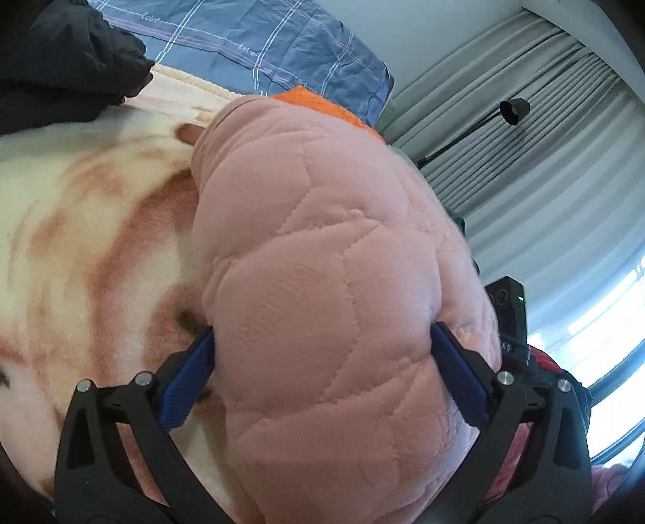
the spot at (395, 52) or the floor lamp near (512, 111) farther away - The spot at (395, 52)
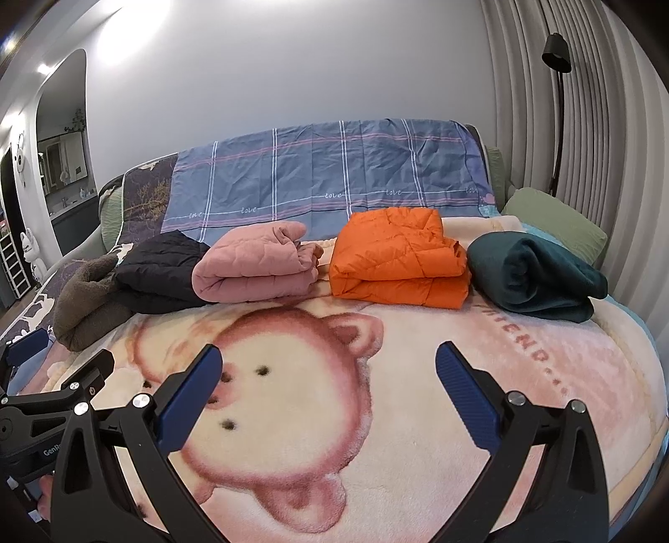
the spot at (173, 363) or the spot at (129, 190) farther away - The spot at (129, 190)
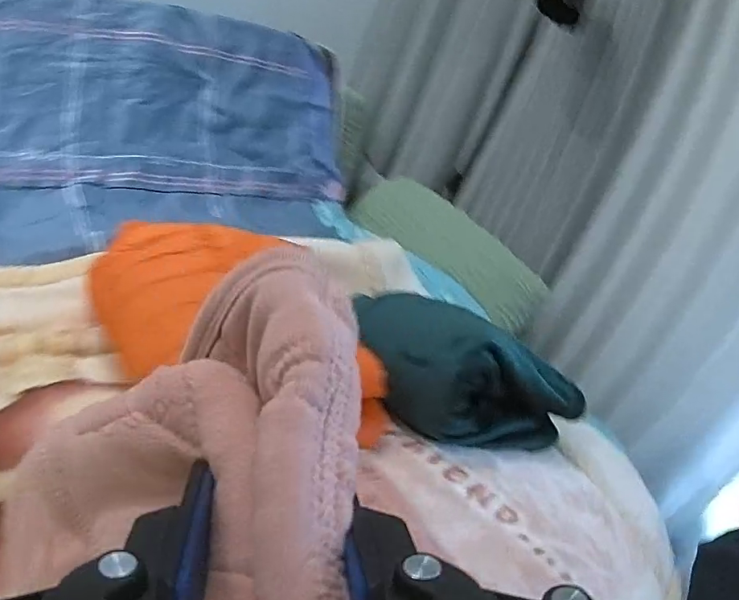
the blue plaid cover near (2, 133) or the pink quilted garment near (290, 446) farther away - The blue plaid cover
